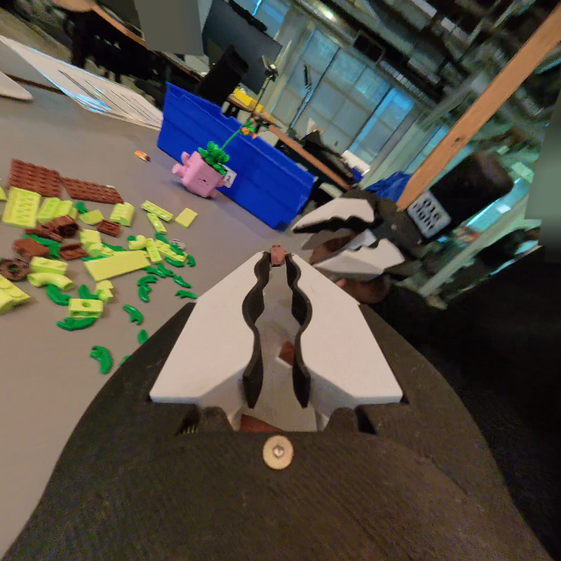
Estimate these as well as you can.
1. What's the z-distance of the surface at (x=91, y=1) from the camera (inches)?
The surface at (x=91, y=1) sits about 12.3 in away.
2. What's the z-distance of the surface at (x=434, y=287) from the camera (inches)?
The surface at (x=434, y=287) sits about 148.5 in away.
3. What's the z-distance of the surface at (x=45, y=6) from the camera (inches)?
The surface at (x=45, y=6) sits about 138.5 in away.
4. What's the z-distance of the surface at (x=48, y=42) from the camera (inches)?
The surface at (x=48, y=42) sits about 113.7 in away.
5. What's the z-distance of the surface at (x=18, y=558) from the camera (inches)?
The surface at (x=18, y=558) sits about 1.6 in away.
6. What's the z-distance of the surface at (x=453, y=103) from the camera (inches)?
The surface at (x=453, y=103) sits about 150.7 in away.
